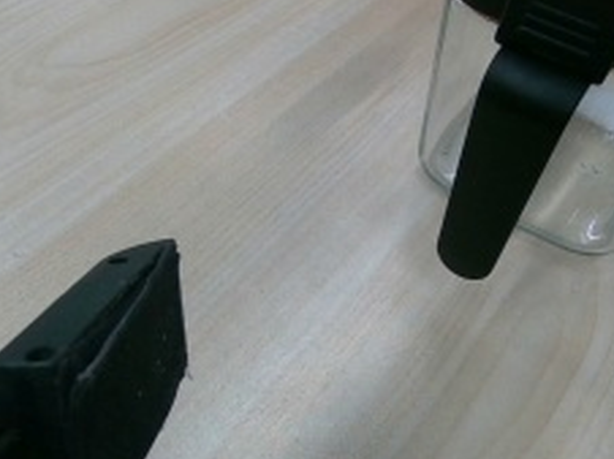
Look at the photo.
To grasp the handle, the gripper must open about 1.7 cm.
